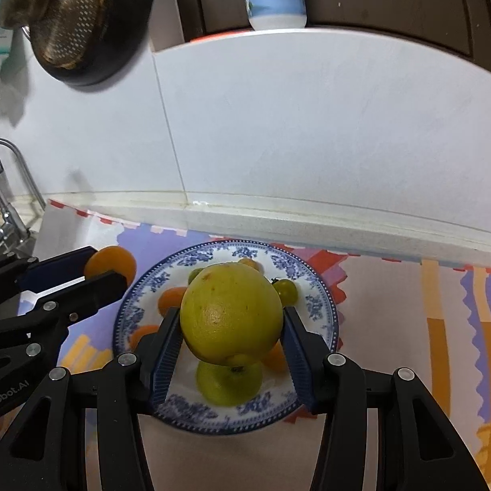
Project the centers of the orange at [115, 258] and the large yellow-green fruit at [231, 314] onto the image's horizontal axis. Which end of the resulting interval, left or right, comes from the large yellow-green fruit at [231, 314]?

right

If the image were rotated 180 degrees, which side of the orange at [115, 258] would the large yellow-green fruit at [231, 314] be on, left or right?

left

